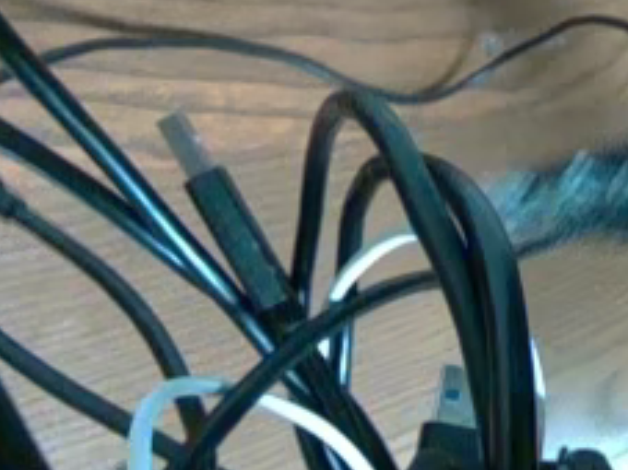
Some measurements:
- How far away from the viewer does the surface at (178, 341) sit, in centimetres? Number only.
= 39.3
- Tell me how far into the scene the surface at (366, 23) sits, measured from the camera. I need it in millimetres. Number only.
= 458
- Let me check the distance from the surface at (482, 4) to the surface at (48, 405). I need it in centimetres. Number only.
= 31.4
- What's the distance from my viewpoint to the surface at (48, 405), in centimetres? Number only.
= 36.2
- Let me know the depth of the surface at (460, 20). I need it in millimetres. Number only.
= 500
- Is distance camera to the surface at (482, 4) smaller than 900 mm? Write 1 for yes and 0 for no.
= 1
